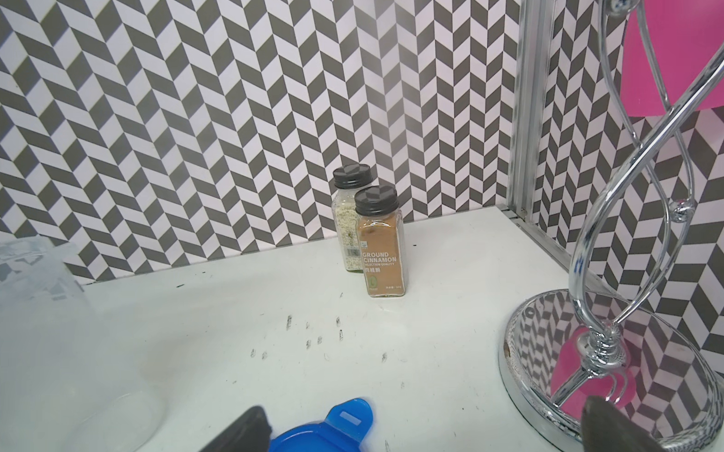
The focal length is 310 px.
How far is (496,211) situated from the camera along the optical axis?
0.49m

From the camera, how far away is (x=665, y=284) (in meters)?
0.27

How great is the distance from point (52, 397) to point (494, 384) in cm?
28.8

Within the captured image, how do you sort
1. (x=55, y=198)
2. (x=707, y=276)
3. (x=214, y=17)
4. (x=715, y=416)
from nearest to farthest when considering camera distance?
(x=715, y=416), (x=707, y=276), (x=214, y=17), (x=55, y=198)

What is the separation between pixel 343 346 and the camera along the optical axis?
0.29 m

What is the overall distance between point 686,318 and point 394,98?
0.41 metres

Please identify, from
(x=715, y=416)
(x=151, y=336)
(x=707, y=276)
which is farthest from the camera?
(x=151, y=336)

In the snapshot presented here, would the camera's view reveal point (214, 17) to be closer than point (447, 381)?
No

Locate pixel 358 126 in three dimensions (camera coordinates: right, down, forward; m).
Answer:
(0.000, -0.131, 0.451)

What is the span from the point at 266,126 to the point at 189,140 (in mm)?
100

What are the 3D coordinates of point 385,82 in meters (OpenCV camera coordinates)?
(0.037, -0.183, 0.432)

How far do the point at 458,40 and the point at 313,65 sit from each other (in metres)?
0.20

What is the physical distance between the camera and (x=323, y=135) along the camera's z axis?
1.484 feet

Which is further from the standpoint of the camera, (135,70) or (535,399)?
(135,70)

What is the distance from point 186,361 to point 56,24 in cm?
37.4

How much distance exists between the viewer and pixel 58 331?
0.650 feet

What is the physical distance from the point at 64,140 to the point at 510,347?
1.833 feet

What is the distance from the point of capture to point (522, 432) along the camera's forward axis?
0.19m

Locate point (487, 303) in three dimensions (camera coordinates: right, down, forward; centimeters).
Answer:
(13.5, 7.7, 30.7)

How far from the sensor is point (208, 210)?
48.0 cm

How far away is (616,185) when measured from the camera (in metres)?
0.16

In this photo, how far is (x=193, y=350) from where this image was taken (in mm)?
323

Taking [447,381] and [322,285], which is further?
[322,285]
